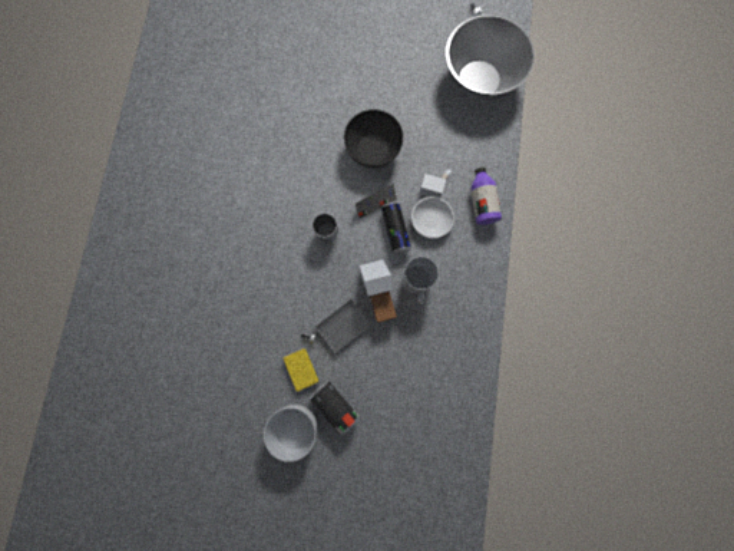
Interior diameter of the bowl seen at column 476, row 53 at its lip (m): 0.227
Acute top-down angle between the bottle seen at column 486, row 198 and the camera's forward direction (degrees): 7
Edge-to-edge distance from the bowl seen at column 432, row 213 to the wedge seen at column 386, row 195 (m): 0.061
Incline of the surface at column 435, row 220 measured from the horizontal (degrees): 2
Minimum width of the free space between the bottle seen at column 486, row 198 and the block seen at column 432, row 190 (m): 0.071
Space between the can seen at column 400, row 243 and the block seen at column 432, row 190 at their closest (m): 0.069
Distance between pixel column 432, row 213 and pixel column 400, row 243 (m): 0.143
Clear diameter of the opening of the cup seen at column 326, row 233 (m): 0.062
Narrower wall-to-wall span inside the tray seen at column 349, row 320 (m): 0.084
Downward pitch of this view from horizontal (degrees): 80
